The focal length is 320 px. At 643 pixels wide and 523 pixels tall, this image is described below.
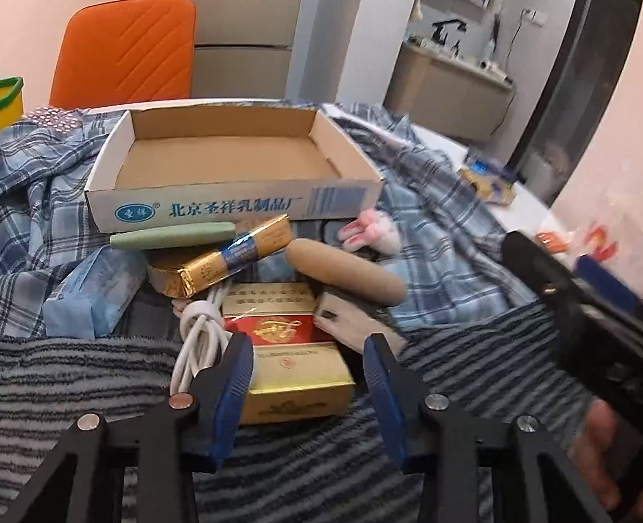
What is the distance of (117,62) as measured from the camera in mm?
472

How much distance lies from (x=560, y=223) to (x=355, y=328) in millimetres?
511

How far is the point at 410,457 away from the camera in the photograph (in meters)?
0.06

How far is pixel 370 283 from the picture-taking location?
0.560ft

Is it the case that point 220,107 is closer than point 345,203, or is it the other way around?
point 345,203

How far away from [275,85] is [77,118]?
0.86 m

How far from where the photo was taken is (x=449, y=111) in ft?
4.72

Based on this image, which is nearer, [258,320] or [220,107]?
[258,320]

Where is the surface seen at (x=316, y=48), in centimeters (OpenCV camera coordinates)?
(-1.4, -104.7, 132.8)

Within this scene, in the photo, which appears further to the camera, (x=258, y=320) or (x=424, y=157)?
(x=424, y=157)

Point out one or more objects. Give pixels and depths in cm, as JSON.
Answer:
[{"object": "gold cigarette box", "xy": [296, 384], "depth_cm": 12.7}, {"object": "green case", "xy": [171, 236], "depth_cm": 15.5}, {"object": "red cigarette pack", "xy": [275, 322], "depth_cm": 15.9}, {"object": "tan case", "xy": [348, 270], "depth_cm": 17.2}, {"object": "gold bar pack", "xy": [223, 259], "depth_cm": 16.9}, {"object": "empty cardboard box", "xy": [228, 160], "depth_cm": 32.1}]

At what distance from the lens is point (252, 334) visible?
14.9 cm

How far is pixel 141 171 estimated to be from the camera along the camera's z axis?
0.905ft

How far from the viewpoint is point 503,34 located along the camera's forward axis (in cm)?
143.5

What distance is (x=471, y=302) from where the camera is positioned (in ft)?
0.79

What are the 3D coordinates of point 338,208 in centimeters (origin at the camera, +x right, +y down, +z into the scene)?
(1.4, -4.5, 26.7)

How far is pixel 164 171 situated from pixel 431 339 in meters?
0.28

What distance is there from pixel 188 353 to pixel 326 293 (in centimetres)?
7.2
